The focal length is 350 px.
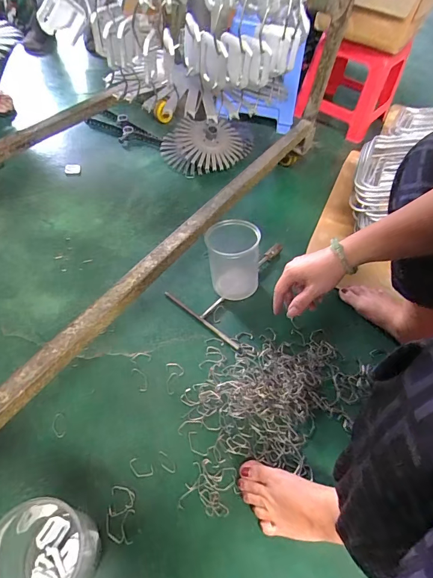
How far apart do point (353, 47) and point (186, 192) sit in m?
0.702

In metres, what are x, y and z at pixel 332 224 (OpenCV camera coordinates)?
(0.307, -0.170, 0.917)

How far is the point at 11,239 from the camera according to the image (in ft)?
2.648

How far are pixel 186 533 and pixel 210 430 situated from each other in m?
0.143

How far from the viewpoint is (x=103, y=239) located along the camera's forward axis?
81.3cm

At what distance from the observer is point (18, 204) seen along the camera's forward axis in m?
0.880

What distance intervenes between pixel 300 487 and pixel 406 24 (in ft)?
3.998

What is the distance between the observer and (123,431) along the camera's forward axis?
1.834ft

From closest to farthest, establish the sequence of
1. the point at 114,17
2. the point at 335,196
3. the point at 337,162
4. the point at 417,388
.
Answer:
the point at 417,388, the point at 114,17, the point at 335,196, the point at 337,162

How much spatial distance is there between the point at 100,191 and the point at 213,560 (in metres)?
0.826

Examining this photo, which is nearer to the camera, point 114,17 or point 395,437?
point 395,437

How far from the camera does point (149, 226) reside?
2.843 feet

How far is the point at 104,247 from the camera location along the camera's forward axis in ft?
2.609

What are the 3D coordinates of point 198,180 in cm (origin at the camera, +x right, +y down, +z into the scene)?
(-5.3, -31.0, 99.4)

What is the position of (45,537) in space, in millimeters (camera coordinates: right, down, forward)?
(-229, 332, 462)

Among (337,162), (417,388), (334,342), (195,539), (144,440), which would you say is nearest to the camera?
(417,388)

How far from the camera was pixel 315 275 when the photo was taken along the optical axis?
0.456m

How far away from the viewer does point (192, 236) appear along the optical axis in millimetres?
626

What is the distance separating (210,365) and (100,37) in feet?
1.652

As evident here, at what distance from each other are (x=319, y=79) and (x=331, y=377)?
73.3 centimetres

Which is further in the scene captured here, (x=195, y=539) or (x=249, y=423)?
(x=249, y=423)

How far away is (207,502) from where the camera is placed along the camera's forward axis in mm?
509

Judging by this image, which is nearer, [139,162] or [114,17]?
[114,17]
